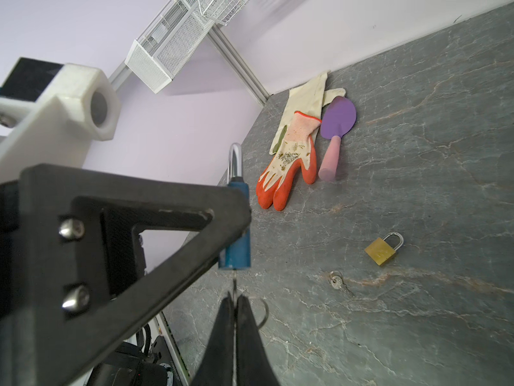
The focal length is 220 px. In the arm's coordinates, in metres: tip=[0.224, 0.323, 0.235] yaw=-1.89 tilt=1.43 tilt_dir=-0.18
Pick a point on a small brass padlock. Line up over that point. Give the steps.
Small brass padlock: pixel (381, 252)
Going straight down, the gripper lands at: (231, 309)
Offset right in the picture: about 0.046 m
Offset up in the picture: about 0.112 m
Picture right, in the arm's axes = (cos(yaw), sin(yaw)) = (cos(-1.89), sin(-1.89)) = (-0.314, -0.949)
Picture up, in the arm's axes = (-sin(yaw), cos(yaw)) = (0.949, -0.314)
Move = offset right * picture right + offset up * picture up = 0.046 * (-0.314, -0.949) + 0.112 * (0.949, -0.314) = (0.092, -0.079) m
New position = tip + move = (0.224, 0.323) + (0.092, -0.079) = (0.316, 0.244) m
Length of the move = sqrt(0.092^2 + (-0.079)^2) = 0.121 m
Lined up before the move (within 0.02 m)? 0.121 >= 0.02, so no
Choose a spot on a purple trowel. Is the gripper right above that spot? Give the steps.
Purple trowel: pixel (340, 115)
Going straight down, the gripper lands at: (231, 309)
Offset right in the picture: about 0.114 m
Offset up in the picture: about 0.383 m
Picture right, in the arm's axes = (cos(yaw), sin(yaw)) = (cos(-1.89), sin(-1.89)) = (-0.314, -0.949)
Picture up, in the arm's axes = (-sin(yaw), cos(yaw)) = (0.949, -0.314)
Move = offset right * picture right + offset up * picture up = 0.114 * (-0.314, -0.949) + 0.383 * (0.949, -0.314) = (0.328, -0.228) m
New position = tip + move = (0.224, 0.323) + (0.328, -0.228) = (0.552, 0.095) m
Length of the move = sqrt(0.328^2 + (-0.228)^2) = 0.399 m
Lined up (within 0.02 m)? 0.399 >= 0.02, so no
